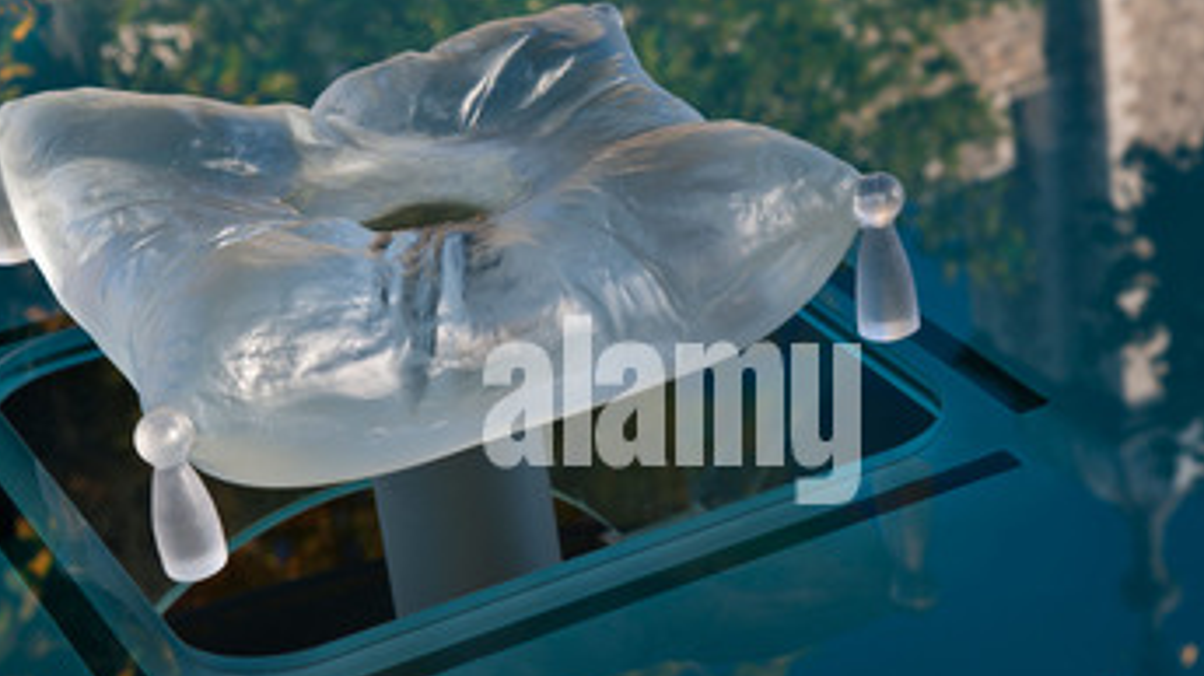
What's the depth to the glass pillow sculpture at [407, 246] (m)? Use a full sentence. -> The glass pillow sculpture at [407, 246] is at a depth of 2.2m.
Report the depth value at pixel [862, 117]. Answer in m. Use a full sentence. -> The camera's distance to pixel [862, 117] comes out to 2.7m.
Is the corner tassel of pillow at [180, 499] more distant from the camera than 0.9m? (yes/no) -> Yes.
